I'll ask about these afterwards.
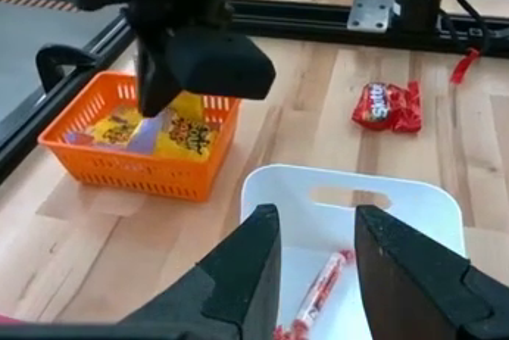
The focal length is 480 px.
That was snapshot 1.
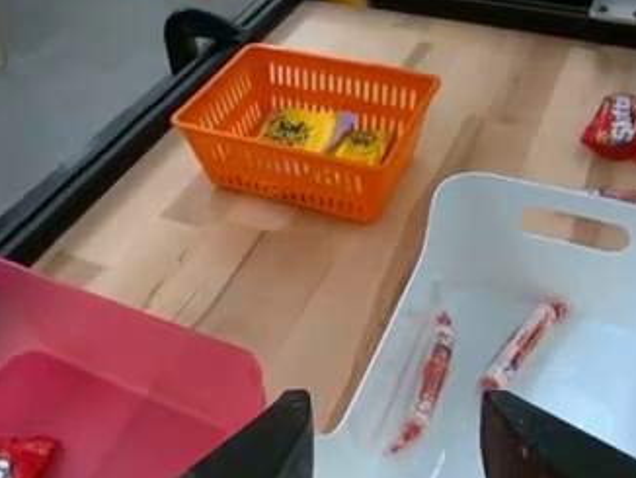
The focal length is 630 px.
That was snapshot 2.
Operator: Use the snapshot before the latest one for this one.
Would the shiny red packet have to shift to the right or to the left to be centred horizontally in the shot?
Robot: left
